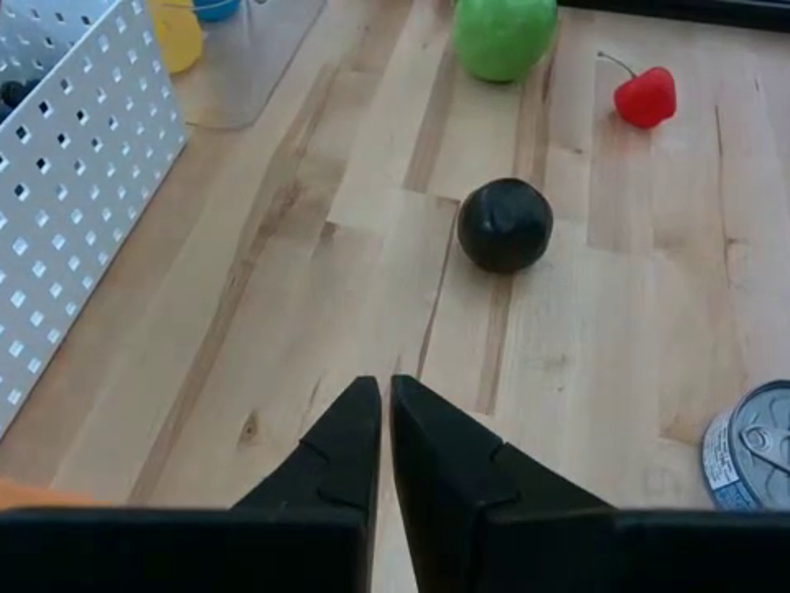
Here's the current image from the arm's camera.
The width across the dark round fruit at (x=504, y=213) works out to 5.5 centimetres.
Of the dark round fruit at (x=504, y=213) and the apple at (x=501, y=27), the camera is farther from the apple.
